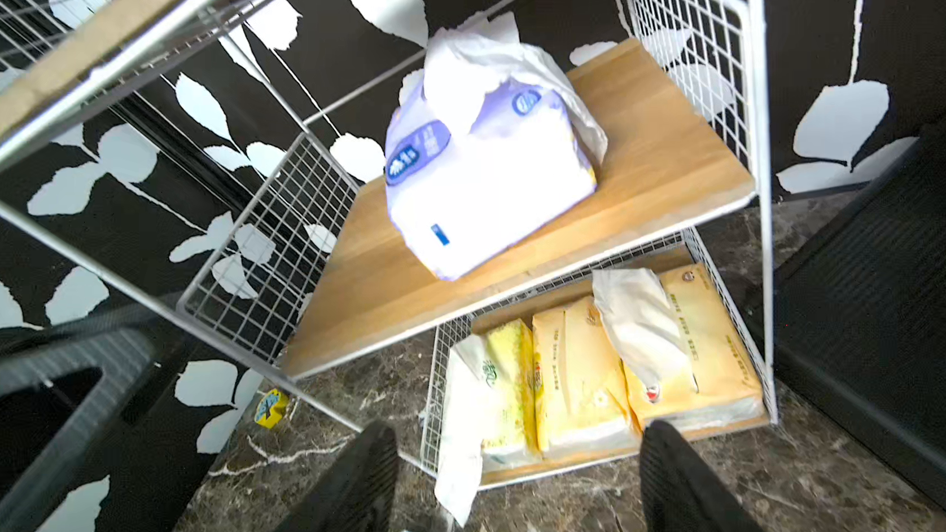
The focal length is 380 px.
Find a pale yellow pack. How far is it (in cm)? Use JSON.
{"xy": [583, 412], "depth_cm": 32.6}
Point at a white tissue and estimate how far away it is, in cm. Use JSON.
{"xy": [633, 303], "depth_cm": 35.5}
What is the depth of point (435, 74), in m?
0.213
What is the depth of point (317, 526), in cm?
6.1
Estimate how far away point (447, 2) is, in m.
0.397
